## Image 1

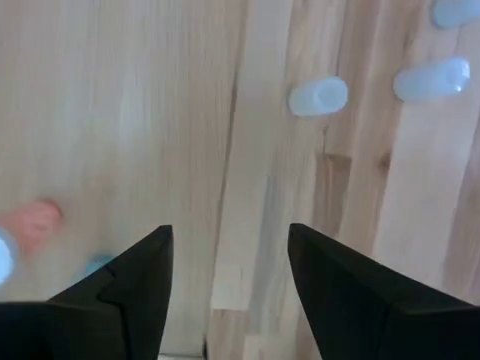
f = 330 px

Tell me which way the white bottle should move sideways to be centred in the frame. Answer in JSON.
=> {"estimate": "left"}
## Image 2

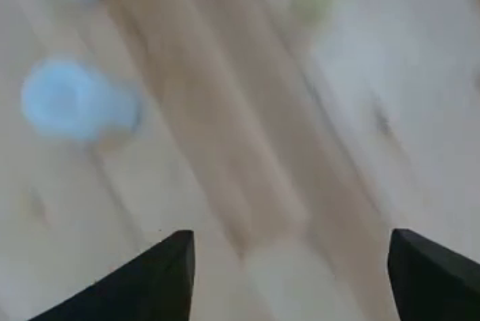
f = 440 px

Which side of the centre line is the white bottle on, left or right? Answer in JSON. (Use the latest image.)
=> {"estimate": "left"}
